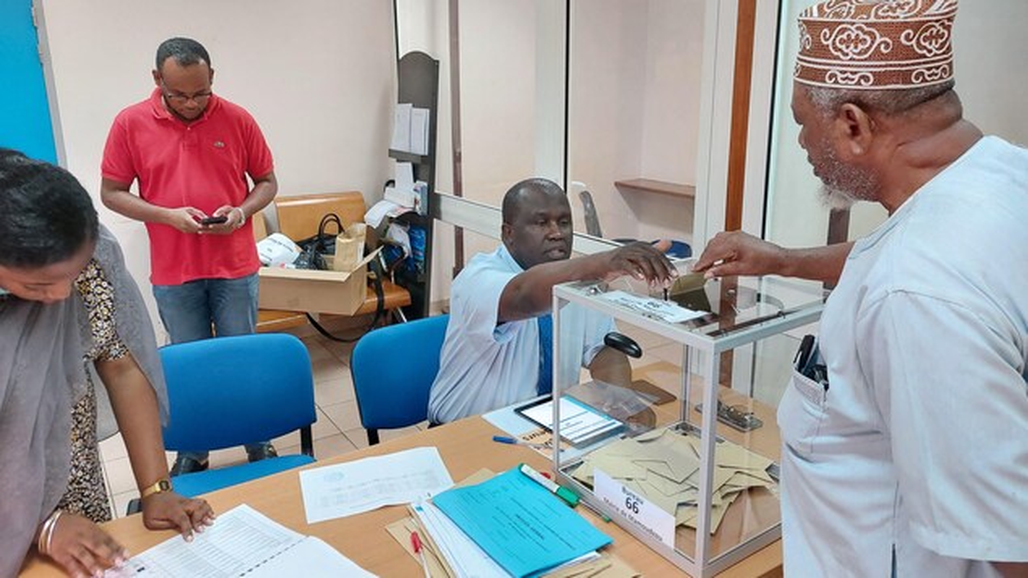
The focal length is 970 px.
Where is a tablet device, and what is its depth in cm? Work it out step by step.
Pixel: (572, 420)
Edge pixels: (515, 408), (620, 431)
Size in the image = √((620 - 515)² + (431 - 408)²) = 107 px
Physical size ≈ 22.3 cm
Distance from the camera = focal length · physical size / size in the image = 970 · 22.3 / 107 = 202.2 cm
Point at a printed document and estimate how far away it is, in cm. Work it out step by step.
Pixel: (373, 483)
Edge pixels: (303, 497), (446, 468)
Size in the image = √((446 - 303)² + (497 - 468)²) = 146 px
Physical size ≈ 29.8 cm
Distance from the camera = focal length · physical size / size in the image = 970 · 29.8 / 146 = 198.0 cm
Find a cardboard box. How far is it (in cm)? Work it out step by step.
Pixel: (314, 289)
Edge pixels: (259, 292), (366, 287)
Size in the image = √((366 - 259)² + (292 - 287)²) = 107 px
Physical size ≈ 44.5 cm
Distance from the camera = focal length · physical size / size in the image = 970 · 44.5 / 107 = 403.4 cm
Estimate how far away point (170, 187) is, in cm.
309.0
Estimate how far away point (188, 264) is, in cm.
313.5
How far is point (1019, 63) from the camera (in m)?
2.212
